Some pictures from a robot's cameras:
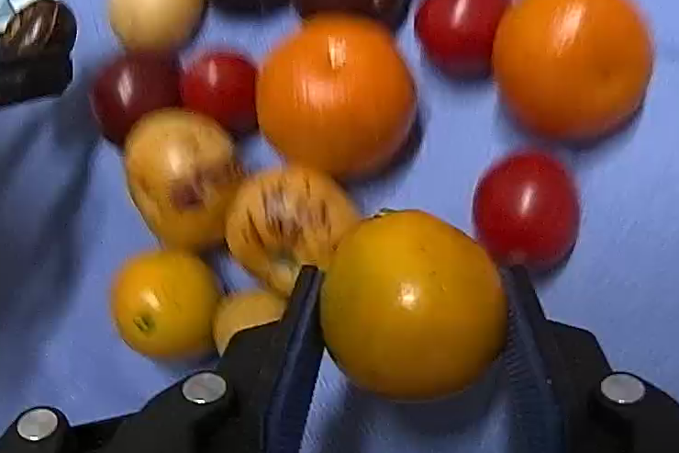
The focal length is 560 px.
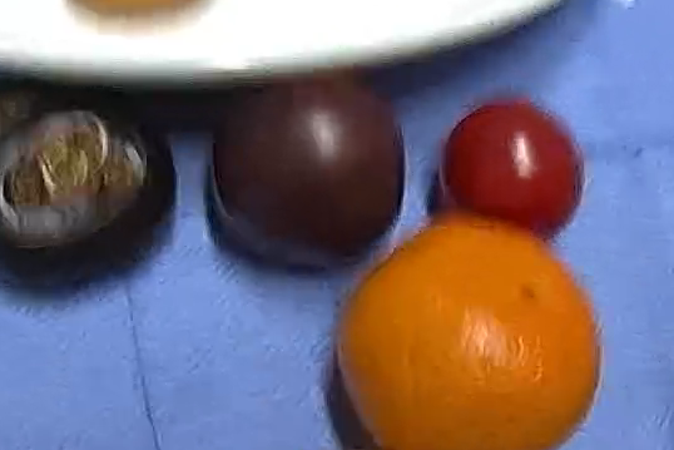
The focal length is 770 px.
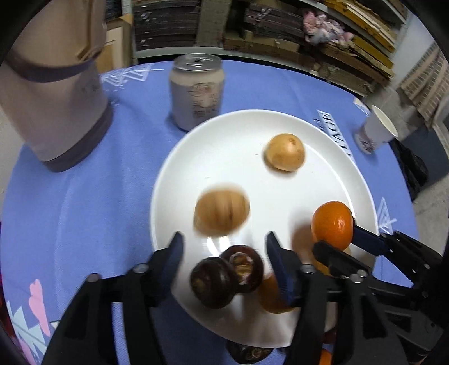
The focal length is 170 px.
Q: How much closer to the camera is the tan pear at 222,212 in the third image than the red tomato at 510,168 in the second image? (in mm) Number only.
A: 22
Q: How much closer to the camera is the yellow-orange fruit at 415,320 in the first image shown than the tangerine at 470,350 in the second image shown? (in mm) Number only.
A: 30
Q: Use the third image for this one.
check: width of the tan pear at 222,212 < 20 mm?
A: No
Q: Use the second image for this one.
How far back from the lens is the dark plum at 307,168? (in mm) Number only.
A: 133
